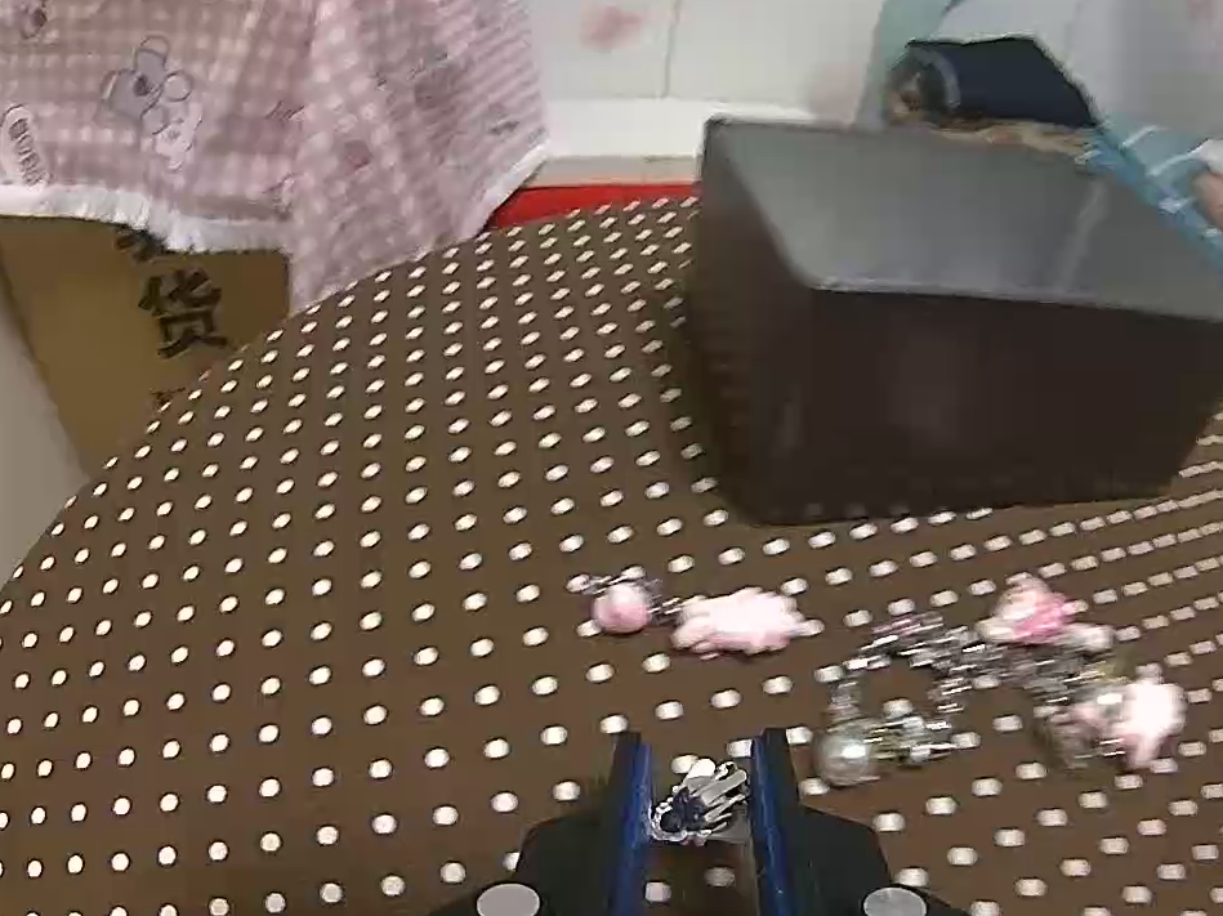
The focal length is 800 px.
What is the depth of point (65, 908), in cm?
10.8
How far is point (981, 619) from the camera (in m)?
0.183
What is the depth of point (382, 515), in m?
0.182
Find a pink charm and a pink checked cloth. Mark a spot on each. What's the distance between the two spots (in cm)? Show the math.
Pink charm: pixel (750, 619), depth ~ 16.8 cm
Pink checked cloth: pixel (291, 56), depth ~ 47.4 cm
Offset in the image plane ~ 52.9 cm
Depth offset = 47.4 - 16.8 = 30.6 cm
Straight-line distance = sqrt(offset in the image plane**2 + depth offset**2) = sqrt(52.9**2 + 30.6**2) = 61.1 cm
